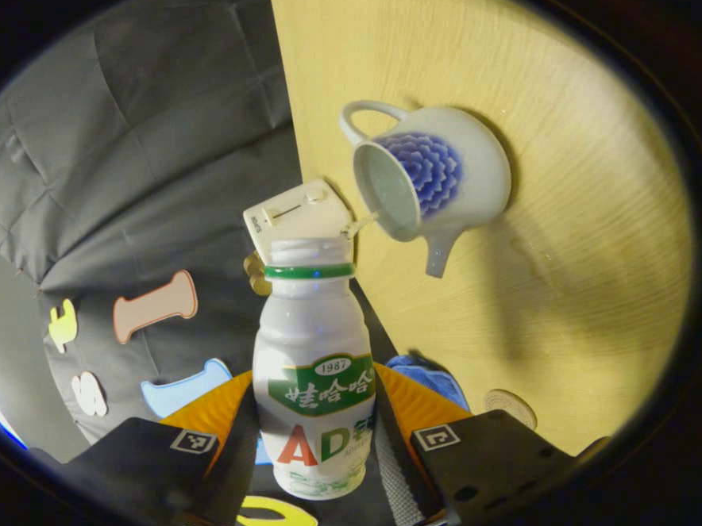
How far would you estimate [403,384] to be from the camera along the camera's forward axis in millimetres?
118

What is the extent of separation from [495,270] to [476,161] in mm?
119

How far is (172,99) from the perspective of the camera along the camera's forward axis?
13.77 inches

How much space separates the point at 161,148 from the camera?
453 millimetres

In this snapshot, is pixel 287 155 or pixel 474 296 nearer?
pixel 474 296

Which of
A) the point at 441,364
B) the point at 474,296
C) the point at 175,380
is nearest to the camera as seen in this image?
the point at 474,296

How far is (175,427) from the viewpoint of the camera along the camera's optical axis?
0.191 feet

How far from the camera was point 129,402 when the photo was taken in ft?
1.278

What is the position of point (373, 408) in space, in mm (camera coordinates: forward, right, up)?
(105, 14, -79)

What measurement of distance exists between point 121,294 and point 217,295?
0.352 m

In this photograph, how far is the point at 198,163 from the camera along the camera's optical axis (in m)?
0.548

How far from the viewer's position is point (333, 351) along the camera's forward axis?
0.093 metres

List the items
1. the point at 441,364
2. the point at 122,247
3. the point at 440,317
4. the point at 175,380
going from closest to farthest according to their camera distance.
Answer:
the point at 440,317
the point at 441,364
the point at 175,380
the point at 122,247

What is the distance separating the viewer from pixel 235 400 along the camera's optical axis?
9.3 centimetres

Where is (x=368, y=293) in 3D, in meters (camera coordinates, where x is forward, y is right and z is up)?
(0.601, 0.042, -0.083)

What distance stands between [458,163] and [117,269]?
88.3 cm

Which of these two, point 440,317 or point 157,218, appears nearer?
point 440,317

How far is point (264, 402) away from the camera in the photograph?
95 mm

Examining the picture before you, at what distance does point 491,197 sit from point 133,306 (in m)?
0.795

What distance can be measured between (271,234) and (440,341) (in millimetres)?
316

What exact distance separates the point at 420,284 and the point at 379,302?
0.230 meters

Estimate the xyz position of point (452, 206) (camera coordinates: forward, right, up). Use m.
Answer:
(0.113, 0.049, 0.030)

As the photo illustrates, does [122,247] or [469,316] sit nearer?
[469,316]
